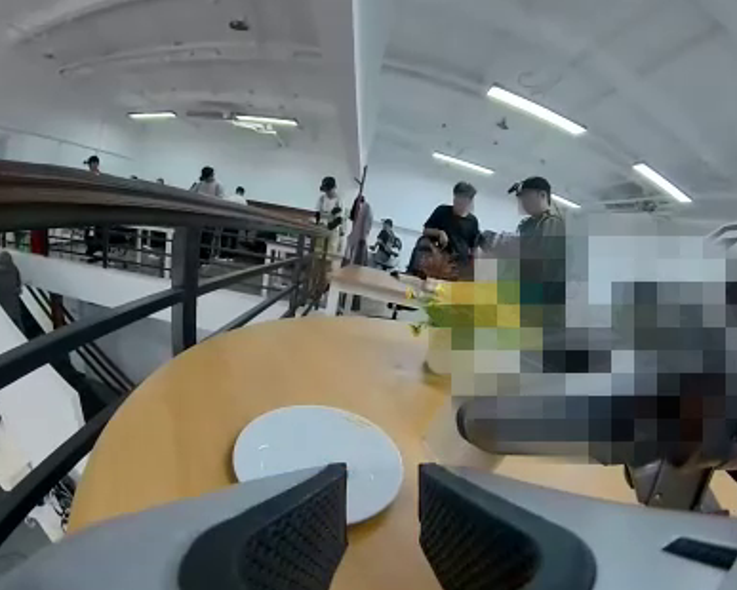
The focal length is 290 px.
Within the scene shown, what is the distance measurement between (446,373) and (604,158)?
5.511 meters

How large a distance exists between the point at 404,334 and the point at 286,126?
6.070 m

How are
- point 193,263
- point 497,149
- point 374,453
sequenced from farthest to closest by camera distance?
point 497,149 → point 193,263 → point 374,453

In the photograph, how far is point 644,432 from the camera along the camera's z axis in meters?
0.084

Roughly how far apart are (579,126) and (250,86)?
4.795 metres

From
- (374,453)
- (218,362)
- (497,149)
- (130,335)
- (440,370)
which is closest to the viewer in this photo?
(374,453)

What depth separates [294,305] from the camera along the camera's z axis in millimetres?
1924

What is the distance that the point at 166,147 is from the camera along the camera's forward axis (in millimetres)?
4977

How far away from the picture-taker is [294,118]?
4993mm

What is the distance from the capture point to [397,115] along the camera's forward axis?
4.593m

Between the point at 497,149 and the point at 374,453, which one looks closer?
the point at 374,453

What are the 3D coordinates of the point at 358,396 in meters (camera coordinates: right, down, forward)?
(-0.014, 0.137, 0.371)

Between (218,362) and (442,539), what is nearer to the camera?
(442,539)

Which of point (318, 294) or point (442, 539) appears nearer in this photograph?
point (442, 539)

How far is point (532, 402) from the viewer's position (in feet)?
0.356

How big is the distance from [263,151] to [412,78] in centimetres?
326.4

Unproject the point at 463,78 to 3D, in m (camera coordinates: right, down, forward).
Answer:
(1.197, -2.868, 3.243)

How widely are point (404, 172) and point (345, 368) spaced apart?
586.8cm

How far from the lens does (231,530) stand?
0.056 metres

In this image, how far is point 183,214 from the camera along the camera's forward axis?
555mm

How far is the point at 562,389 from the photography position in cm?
10.5

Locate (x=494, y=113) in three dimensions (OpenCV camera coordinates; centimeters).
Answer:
(182.8, -276.8, 376.9)

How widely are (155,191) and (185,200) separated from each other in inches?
3.79
